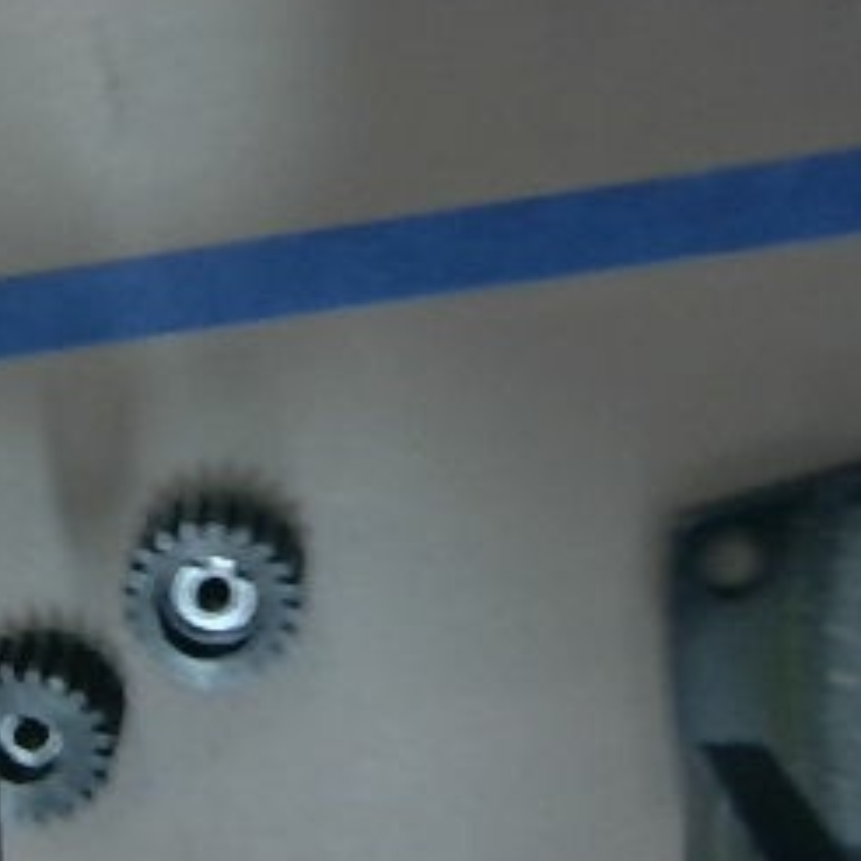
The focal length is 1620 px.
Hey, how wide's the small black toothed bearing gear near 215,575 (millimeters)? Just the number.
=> 21
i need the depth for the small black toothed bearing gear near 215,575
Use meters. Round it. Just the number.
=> 0.20
